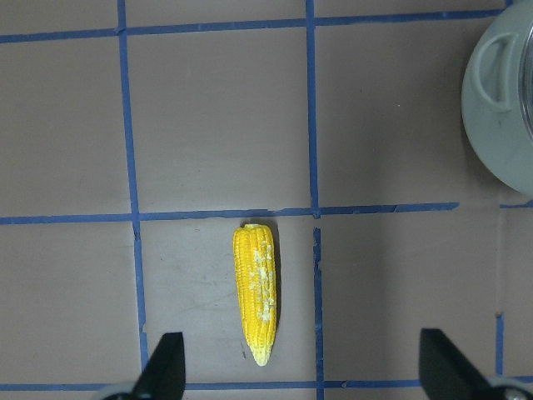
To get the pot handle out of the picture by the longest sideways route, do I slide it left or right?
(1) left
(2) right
1
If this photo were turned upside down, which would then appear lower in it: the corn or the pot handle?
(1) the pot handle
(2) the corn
1
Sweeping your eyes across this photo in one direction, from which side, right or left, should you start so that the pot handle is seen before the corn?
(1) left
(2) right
2
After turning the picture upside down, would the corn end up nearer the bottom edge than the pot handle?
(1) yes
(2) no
2
